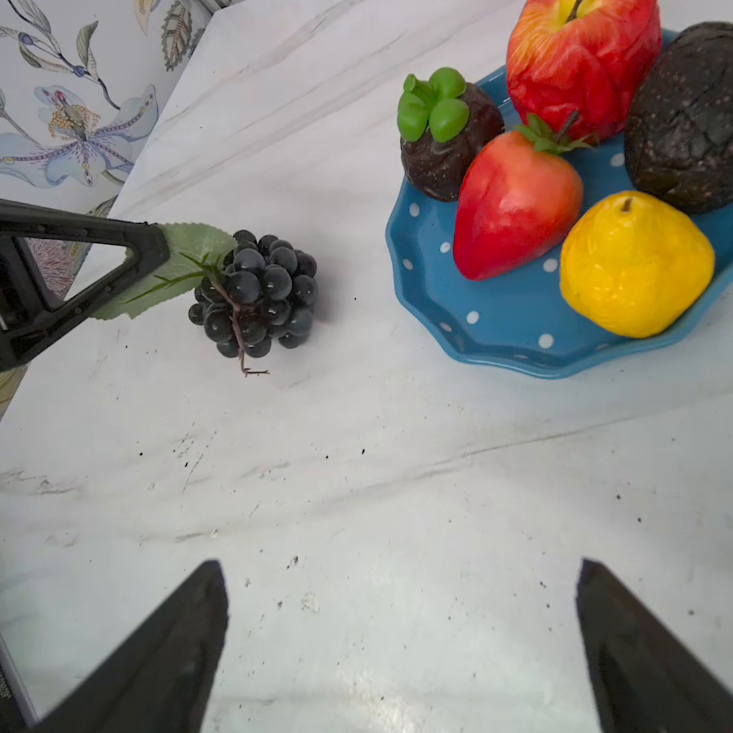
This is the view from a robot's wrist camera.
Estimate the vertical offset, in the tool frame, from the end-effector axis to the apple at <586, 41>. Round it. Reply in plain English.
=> The TCP, moving up or down in the end effector's frame to center on the apple at <586, 41>, needs to go 11 cm up.
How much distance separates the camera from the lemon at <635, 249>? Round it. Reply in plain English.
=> Maybe 17 cm.
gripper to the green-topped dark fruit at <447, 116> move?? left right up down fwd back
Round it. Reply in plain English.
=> To get to the green-topped dark fruit at <447, 116>: 2 cm to the right, 8 cm up and 20 cm forward.
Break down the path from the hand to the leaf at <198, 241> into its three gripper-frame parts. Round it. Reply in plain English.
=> 10 cm to the left, 3 cm up and 15 cm forward from the fingertips.
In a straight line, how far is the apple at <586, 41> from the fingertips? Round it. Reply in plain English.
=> It's 22 cm.
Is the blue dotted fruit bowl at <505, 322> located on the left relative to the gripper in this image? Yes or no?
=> No
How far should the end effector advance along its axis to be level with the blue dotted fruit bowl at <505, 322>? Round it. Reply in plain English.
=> About 16 cm.
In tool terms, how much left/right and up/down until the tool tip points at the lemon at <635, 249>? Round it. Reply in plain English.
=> 9 cm to the right and 4 cm up, then it's aligned.
